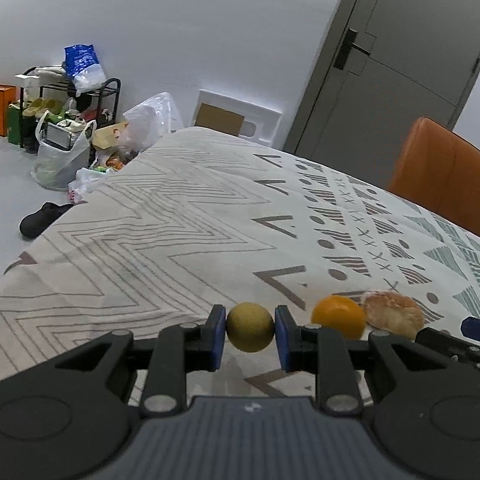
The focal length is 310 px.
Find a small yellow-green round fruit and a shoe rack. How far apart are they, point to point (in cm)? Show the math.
Small yellow-green round fruit: at (250, 326), depth ~ 12.9 cm
Shoe rack: at (87, 98), depth ~ 141.8 cm
Difference across the image ~ 122.2 cm
Depth difference = 141.8 - 12.9 = 128.9 cm
Distance = sqrt(difference across the image**2 + depth difference**2) = sqrt(122.2**2 + 128.9**2) = 177.6 cm
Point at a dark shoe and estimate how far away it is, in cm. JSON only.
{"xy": [42, 219], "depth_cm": 108.1}
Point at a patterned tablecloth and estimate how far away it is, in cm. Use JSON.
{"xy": [171, 232], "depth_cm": 24.2}
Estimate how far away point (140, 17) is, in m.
1.272
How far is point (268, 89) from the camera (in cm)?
148.6
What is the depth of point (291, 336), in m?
0.106
